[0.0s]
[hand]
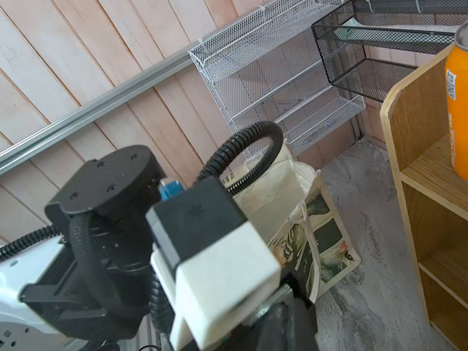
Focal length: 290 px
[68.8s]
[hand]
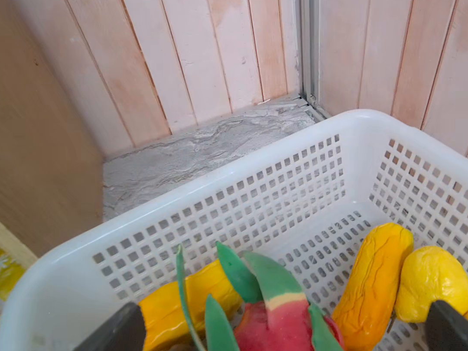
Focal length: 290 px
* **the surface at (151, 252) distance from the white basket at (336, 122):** 0.212 meters
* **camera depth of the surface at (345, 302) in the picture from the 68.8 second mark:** 0.236 meters
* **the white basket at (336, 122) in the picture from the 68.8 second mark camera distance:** 0.293 meters
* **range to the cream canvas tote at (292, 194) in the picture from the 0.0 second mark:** 0.579 meters
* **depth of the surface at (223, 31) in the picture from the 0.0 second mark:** 0.625 meters
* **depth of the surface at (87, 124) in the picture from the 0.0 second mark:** 0.639 meters
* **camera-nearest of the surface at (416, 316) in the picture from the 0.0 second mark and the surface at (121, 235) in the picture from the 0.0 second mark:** the surface at (121, 235) in the picture from the 0.0 second mark
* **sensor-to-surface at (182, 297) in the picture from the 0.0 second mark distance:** 0.098 meters
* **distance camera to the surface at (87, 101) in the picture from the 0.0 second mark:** 0.651 meters
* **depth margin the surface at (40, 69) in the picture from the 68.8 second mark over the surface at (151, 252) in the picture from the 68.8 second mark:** 0.115 meters
